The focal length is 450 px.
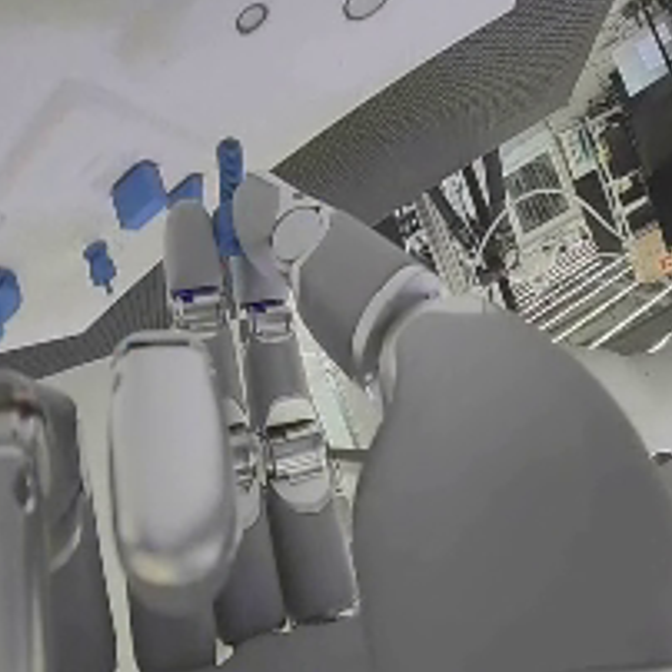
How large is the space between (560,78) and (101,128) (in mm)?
465

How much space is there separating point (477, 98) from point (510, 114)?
12.7 centimetres

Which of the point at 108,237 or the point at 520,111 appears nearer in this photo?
the point at 108,237

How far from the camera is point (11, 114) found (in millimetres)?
120

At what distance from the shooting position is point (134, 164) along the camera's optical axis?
0.188 m

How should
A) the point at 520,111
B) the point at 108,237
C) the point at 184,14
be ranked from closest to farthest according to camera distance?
the point at 184,14 → the point at 108,237 → the point at 520,111

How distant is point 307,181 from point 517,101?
0.252 m

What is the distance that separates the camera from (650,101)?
2264mm

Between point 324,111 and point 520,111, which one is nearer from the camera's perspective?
point 324,111

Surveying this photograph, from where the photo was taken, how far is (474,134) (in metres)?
0.480

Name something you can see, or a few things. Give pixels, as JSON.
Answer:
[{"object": "small blue peg", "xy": [224, 171]}]

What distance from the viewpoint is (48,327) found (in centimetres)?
30.7

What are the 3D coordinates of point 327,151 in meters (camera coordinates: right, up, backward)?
(-0.007, 0.111, -0.325)

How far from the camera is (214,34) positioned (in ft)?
0.471

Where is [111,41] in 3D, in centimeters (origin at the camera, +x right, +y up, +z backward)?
(-7.2, 7.5, -12.1)

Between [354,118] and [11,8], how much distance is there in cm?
23.2

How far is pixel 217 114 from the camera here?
7.54 inches

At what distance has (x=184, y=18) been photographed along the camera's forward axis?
0.130m
